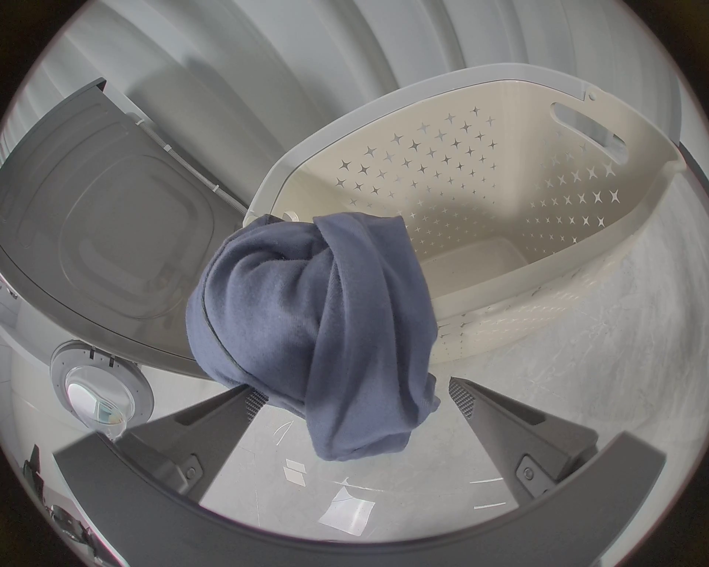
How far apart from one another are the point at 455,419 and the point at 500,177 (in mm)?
430

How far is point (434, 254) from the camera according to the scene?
1.412ft

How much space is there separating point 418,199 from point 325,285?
11.64 inches

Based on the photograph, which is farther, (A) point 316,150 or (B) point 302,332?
(A) point 316,150

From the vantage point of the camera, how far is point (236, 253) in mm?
76

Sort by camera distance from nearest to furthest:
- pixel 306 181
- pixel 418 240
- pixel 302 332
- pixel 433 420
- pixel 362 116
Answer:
1. pixel 302 332
2. pixel 362 116
3. pixel 306 181
4. pixel 433 420
5. pixel 418 240

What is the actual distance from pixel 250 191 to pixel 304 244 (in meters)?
0.555

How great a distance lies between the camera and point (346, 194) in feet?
0.928

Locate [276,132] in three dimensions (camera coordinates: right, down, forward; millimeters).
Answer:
(-187, -356, 359)

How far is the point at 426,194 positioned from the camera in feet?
0.956

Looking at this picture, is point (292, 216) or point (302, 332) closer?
point (302, 332)

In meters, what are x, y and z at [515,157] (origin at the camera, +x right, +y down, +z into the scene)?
(0.246, -0.194, 0.207)

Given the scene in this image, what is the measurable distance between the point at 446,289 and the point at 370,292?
377 mm

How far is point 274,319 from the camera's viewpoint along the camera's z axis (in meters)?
0.062

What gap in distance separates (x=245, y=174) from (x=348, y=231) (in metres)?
0.566

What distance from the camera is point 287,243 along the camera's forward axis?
0.086 m

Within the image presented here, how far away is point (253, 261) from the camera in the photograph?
0.074 metres

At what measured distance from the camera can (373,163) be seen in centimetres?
24.5

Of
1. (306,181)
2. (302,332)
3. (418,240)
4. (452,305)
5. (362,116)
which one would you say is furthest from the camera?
(418,240)

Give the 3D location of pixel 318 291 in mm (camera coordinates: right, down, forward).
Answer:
(-13, 3, 69)

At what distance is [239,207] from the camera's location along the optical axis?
0.421 meters

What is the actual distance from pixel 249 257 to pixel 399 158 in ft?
0.845

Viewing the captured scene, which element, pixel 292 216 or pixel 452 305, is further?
pixel 292 216
